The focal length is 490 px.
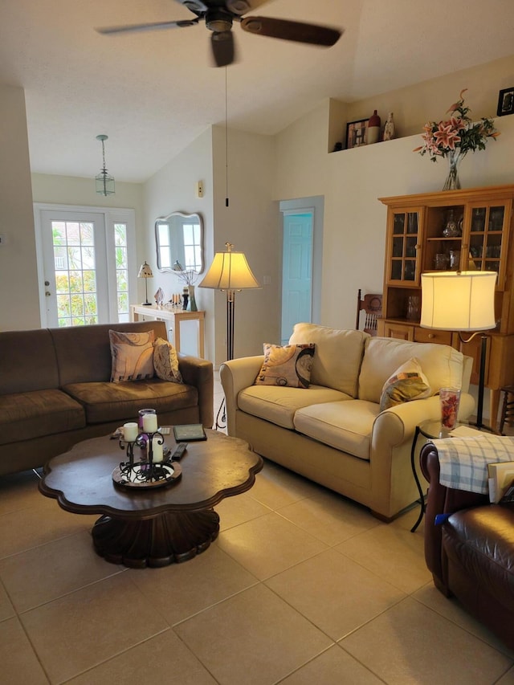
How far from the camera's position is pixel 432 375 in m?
2.83

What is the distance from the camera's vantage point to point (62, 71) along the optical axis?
13.5ft

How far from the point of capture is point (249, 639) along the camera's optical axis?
1.81 meters

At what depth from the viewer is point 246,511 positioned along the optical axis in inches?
107

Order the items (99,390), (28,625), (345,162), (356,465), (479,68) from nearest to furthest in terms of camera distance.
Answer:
(28,625)
(356,465)
(99,390)
(479,68)
(345,162)

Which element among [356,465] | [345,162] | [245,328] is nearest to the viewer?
[356,465]

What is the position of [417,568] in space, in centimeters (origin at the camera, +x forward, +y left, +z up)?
(223, -73, -103)

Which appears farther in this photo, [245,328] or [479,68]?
[245,328]

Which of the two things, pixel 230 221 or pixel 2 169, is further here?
pixel 230 221

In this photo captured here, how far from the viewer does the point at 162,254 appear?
686 cm

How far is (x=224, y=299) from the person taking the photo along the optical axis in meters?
5.82

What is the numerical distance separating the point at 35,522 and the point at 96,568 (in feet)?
1.95

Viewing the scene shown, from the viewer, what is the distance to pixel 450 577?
6.39 feet

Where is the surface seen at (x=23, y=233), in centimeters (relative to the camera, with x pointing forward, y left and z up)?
(456, 218, 102)

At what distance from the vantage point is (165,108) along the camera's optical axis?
5.01 m

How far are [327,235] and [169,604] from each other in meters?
4.36

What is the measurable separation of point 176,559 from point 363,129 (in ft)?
14.9

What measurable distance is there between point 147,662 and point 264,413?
173 centimetres

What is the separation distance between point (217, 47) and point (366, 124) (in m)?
2.71

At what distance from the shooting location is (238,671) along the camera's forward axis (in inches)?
65.5

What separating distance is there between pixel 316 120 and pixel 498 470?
4636mm

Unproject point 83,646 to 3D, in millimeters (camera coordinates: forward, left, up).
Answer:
(1766, 629, -1100)
